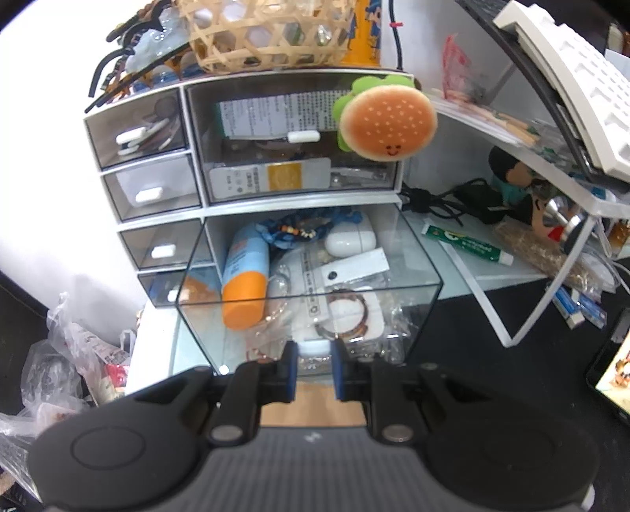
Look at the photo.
Question: How far away from the viewer does the white case at (349,240) sit?
Answer: 218 millimetres

Question: please estimate depth for the surface at (409,99)
Answer: 131 millimetres

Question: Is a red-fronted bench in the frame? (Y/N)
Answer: N

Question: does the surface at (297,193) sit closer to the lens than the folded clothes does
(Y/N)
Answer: I can't tell, because I don't see any folded clothes.

Question: how far apart the white drawer cabinet at (398,185) and the surface at (259,245)
Answer: 116 millimetres

Question: What's the 3D distance the surface at (148,355) to the orange cap at (245,284)?
Answer: 109 millimetres

Question: Which one is more distant from the lens: the burger plush or the surface at (492,172)?
Answer: the surface at (492,172)

